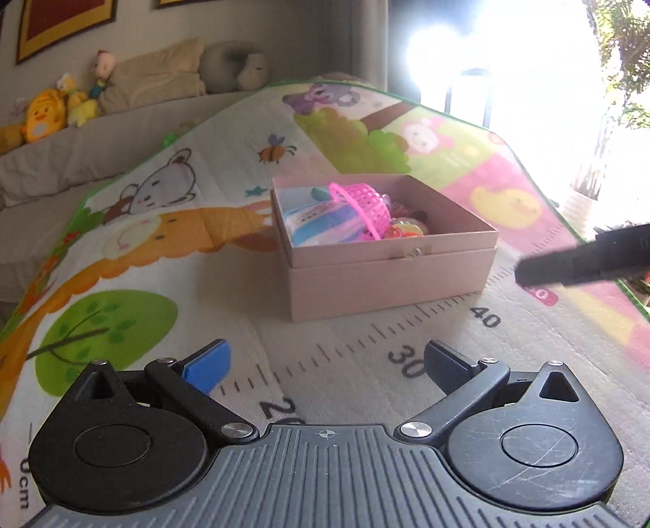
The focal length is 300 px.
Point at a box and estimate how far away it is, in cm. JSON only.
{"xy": [350, 277], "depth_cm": 23.7}
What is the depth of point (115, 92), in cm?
87.5
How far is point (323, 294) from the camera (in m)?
0.240
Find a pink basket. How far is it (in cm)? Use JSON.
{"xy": [362, 197], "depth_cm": 27.6}
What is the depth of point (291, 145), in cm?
58.0
